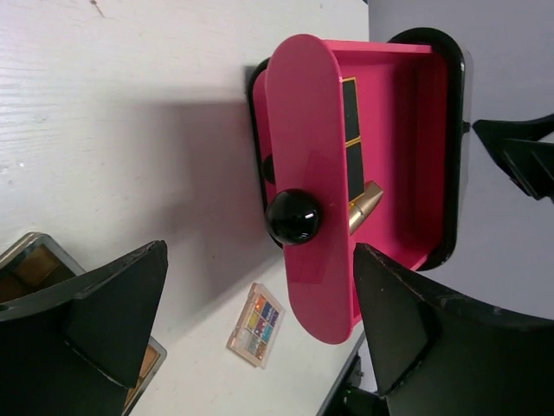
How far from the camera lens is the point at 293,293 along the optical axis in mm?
220

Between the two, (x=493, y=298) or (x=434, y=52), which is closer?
(x=434, y=52)

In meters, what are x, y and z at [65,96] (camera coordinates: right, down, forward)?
(-0.114, -0.063, 0.186)

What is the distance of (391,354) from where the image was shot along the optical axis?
0.100 metres

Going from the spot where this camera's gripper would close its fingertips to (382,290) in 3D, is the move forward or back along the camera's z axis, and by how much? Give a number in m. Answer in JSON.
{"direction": "back", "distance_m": 0.040}

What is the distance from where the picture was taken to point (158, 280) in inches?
5.51

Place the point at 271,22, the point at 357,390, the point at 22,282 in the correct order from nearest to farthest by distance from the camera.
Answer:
the point at 22,282
the point at 271,22
the point at 357,390

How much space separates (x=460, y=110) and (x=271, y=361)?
0.325 meters

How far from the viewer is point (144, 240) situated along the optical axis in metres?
0.237

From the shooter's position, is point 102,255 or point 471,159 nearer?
point 102,255

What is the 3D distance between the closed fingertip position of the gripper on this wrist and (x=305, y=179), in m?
0.054

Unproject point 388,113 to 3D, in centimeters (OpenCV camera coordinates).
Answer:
(9.3, -7.7, 26.8)

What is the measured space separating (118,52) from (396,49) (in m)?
0.175

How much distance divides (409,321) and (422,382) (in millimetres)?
14

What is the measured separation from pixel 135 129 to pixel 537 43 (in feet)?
2.261

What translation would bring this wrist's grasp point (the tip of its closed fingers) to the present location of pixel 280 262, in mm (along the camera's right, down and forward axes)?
(18, 44, 258)

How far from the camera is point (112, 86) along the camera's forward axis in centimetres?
21.0

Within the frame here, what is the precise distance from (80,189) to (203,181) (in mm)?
105

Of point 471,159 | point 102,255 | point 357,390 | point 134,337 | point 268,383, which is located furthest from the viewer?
point 471,159

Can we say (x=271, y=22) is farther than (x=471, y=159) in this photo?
No

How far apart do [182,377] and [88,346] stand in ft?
0.710

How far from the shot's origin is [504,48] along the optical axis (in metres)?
0.599

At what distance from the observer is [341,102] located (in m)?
0.159

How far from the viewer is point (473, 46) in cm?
62.1

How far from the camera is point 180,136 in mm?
260

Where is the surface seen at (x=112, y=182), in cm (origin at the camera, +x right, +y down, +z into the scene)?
(-10.0, -1.8, 21.4)

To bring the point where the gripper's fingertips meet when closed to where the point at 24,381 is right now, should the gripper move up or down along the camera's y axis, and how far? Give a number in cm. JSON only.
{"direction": "down", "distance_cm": 1.7}
